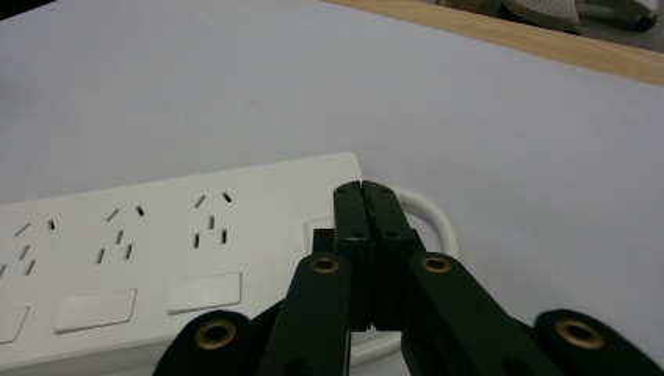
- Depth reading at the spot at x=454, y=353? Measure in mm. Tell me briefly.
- 53 mm.
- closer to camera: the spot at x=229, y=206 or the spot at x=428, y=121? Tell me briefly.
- The nearer one is the spot at x=229, y=206.
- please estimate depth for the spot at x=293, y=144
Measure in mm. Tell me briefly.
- Roughly 225 mm.
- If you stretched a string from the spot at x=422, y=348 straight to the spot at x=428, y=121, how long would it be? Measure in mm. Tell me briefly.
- That's roughly 188 mm.
